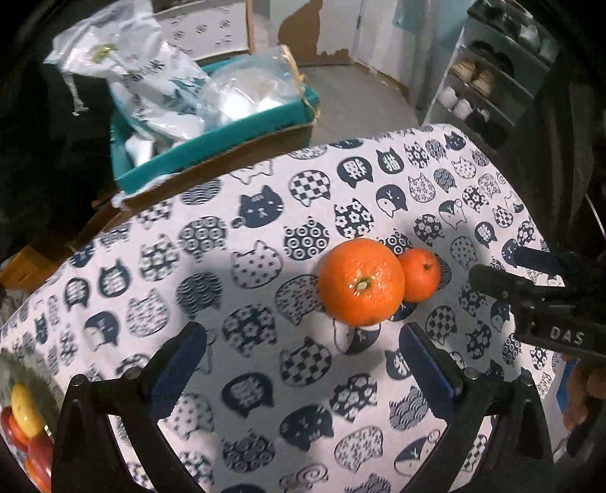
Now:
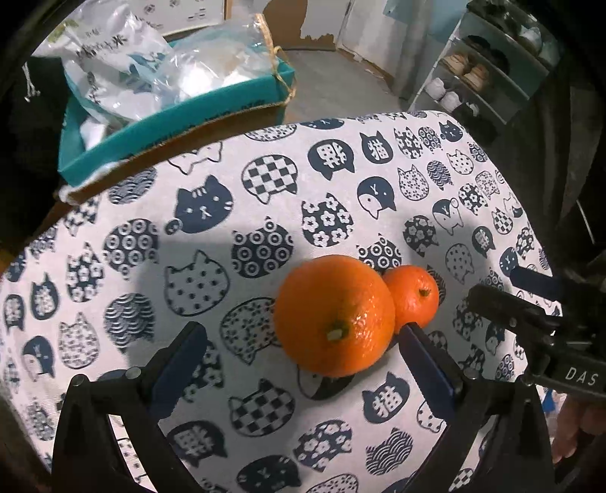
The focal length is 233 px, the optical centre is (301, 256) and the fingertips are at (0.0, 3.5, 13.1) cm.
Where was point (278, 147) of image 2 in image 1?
[314, 164]
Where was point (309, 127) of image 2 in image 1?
[336, 147]
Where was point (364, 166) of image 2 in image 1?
[380, 177]
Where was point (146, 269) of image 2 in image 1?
[216, 254]
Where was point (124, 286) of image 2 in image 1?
[196, 267]
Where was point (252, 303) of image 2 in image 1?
[299, 279]
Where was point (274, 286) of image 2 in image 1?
[316, 266]
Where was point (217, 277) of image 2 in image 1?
[273, 259]
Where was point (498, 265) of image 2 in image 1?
[500, 254]
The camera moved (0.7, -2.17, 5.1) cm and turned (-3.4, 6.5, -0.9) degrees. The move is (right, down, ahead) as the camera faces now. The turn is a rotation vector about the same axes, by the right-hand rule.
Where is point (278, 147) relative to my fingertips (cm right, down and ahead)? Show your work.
Match in image 1: (314, 164)
Lens distortion: too large to triangulate
Depth ≈ 15.9 cm
Right of the camera ≈ -1.7 cm
Down from the camera ≈ -8.1 cm
Offset = (right, down, depth) - fingertips = (-1.7, -8.1, 15.9) - (0.0, 3.5, 13.1) = (-1.7, -11.6, 2.8) cm
Would closing now pinch that exact spot? no
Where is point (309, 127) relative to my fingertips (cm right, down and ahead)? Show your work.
Match in image 1: (336, 147)
Lens distortion: too large to triangulate
Depth ≈ 17.0 cm
Right of the camera ≈ 0.7 cm
Down from the camera ≈ -10.5 cm
Offset = (right, down, depth) - fingertips = (0.7, -10.5, 17.0) - (0.0, 3.5, 13.1) = (0.7, -14.0, 3.9) cm
Would closing now pinch that exact spot? no
